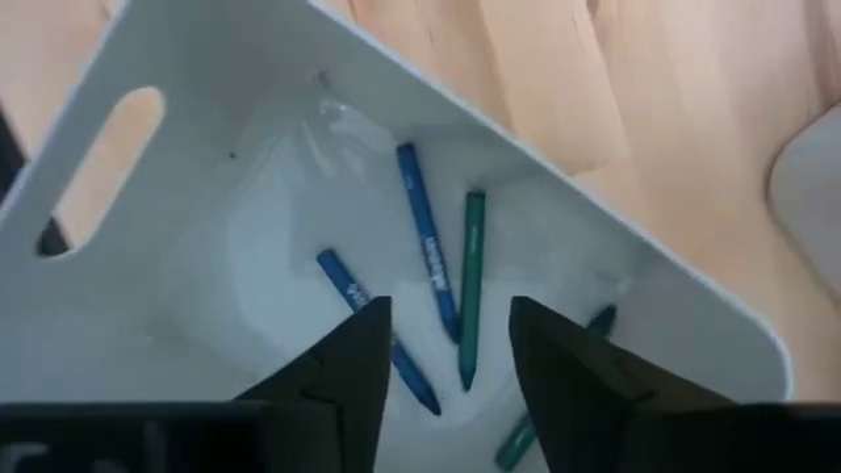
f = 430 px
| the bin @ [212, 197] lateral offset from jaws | 9.8 centimeters left. |
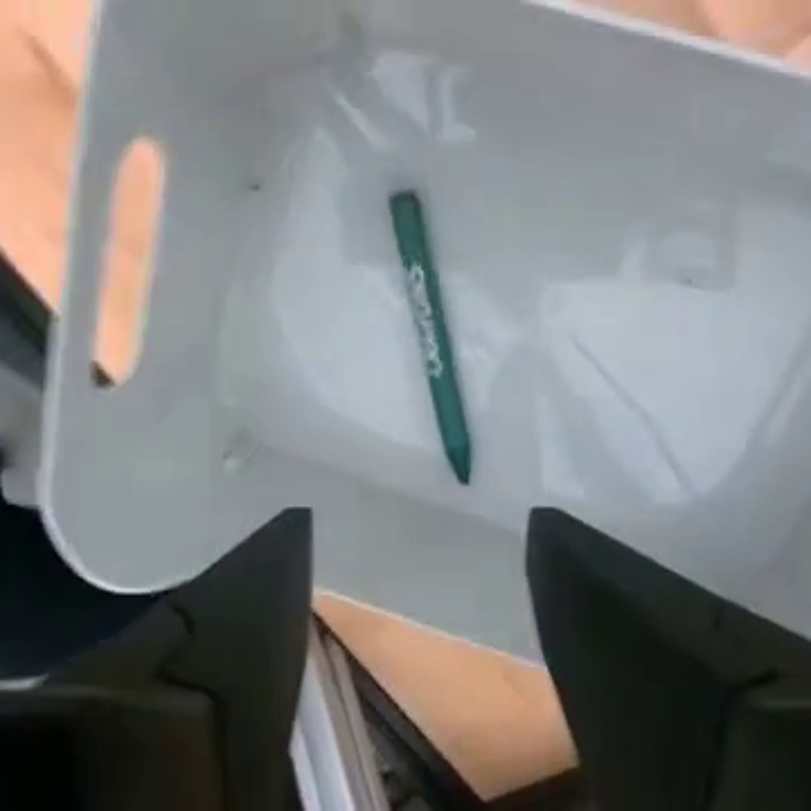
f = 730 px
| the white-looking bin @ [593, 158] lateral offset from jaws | 4.8 centimeters right. |
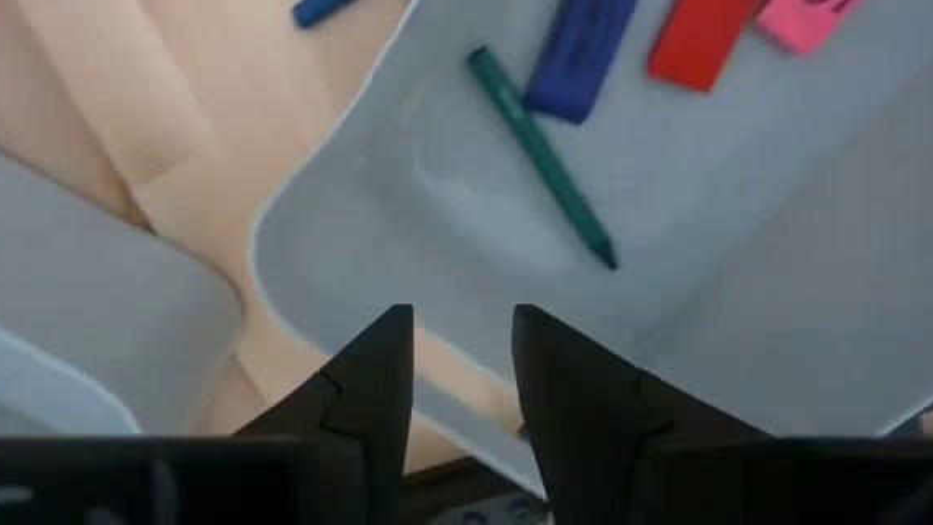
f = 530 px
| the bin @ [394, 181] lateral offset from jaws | 2.1 centimeters left. |
